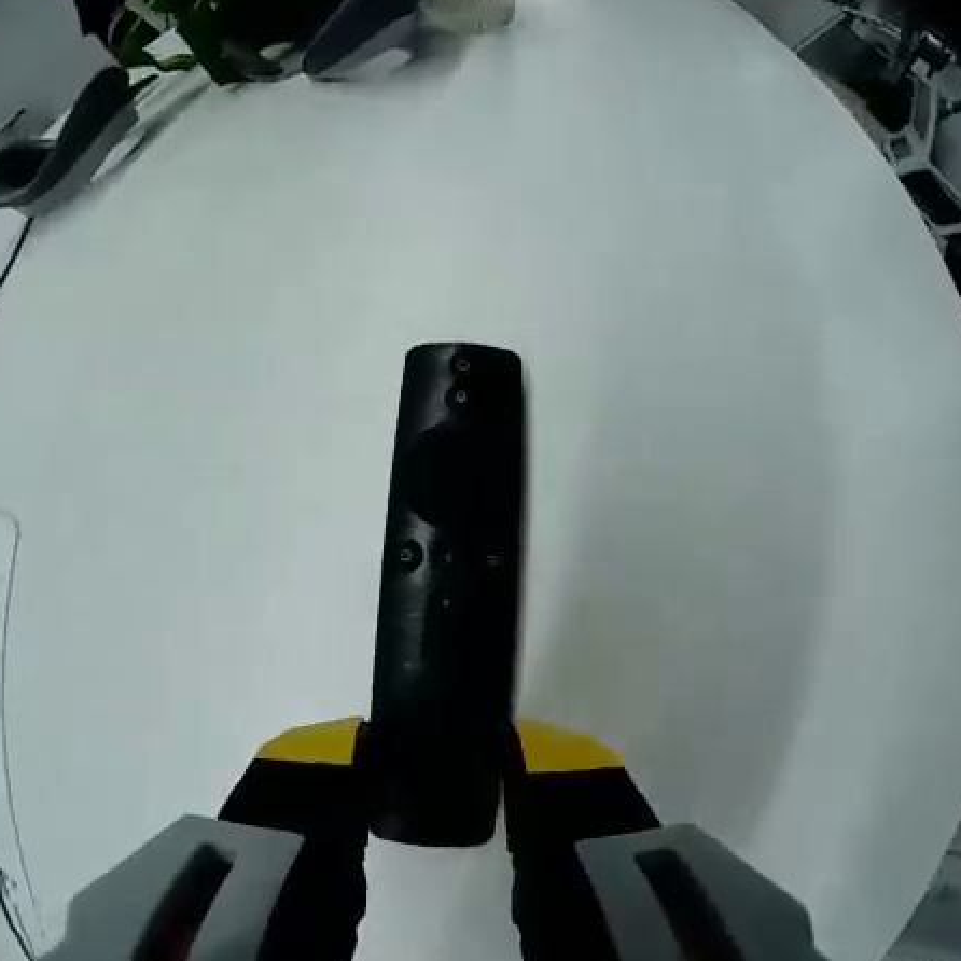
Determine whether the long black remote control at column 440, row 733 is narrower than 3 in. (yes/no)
yes
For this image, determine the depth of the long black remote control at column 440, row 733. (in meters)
about 0.103 m
